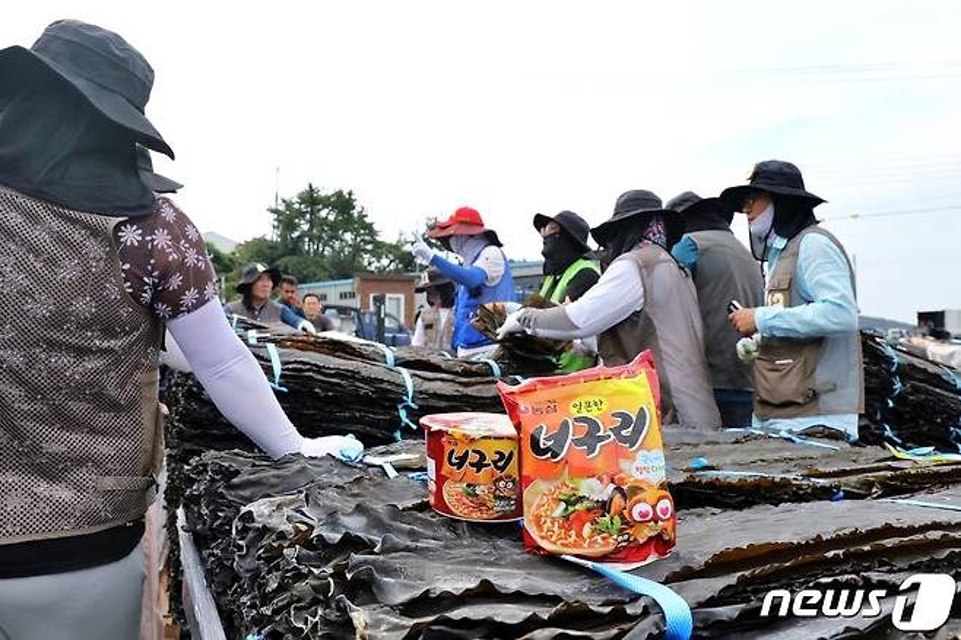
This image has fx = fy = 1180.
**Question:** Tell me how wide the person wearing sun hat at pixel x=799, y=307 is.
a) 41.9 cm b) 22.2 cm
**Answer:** a

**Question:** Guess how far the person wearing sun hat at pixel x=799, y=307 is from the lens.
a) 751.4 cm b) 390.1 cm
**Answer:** b

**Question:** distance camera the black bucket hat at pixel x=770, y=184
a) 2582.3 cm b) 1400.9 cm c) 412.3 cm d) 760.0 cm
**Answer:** c

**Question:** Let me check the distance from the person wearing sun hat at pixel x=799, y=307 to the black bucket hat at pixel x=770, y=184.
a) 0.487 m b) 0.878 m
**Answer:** a

